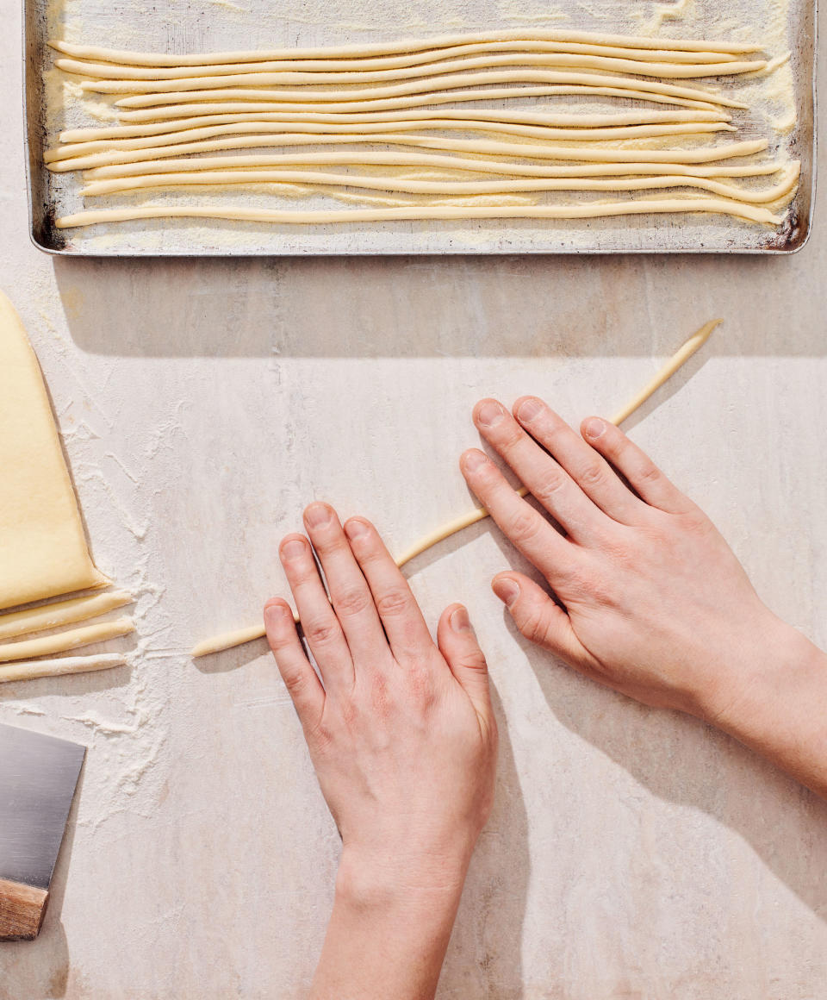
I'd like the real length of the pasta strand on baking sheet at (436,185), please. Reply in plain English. The physical length of the pasta strand on baking sheet at (436,185) comes to roughly 32.1 cm.
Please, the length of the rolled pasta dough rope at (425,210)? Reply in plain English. The object referred to as the rolled pasta dough rope at (425,210) is roughly 32.9 cm long.
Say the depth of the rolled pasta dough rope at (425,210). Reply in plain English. The rolled pasta dough rope at (425,210) sits 41.2 cm from the camera.
